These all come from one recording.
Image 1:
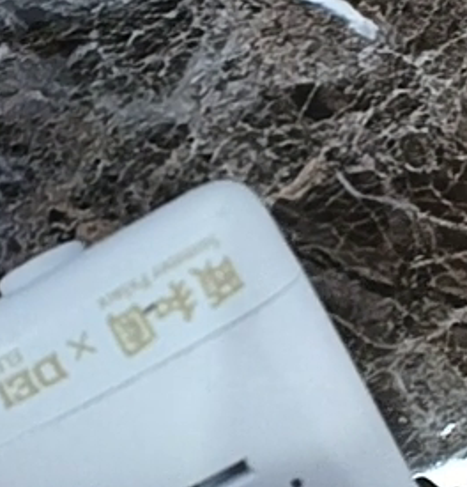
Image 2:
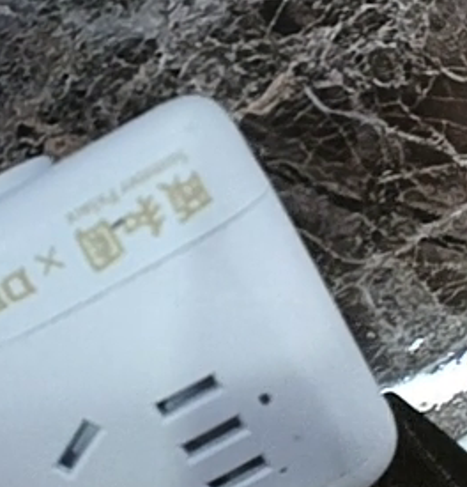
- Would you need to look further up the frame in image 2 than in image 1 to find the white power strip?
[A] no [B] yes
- B
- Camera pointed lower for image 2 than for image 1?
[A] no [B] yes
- B
